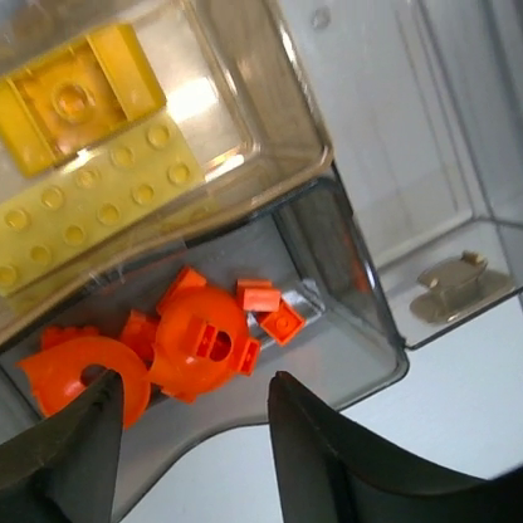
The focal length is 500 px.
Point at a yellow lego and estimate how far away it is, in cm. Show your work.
Location: (79, 93)
Endpoints: (1, 136), (146, 58)
Size in the image = √((146 - 1)² + (136 - 58)²) = 165 px
Physical size ≈ 5.8 cm
Distance = focal length · physical size / size in the image = 500 · 5.8 / 165 = 17.6 cm
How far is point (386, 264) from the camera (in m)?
0.231
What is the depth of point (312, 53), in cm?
19.8
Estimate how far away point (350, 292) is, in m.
0.193
